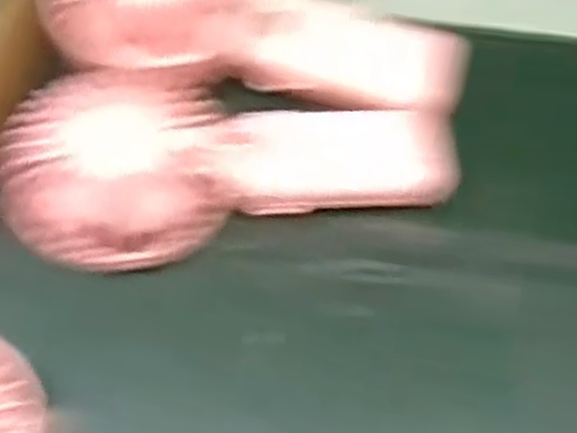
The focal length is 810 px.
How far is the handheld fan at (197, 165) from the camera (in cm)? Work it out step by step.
Edges: (0, 171), (456, 171)
Physical span ≈ 20.7 cm
Span in pixels = 456 - 0 = 456 px
Distance = focal length * physical span / span in pixels = 810 * 20.7 / 456 = 36.8 cm
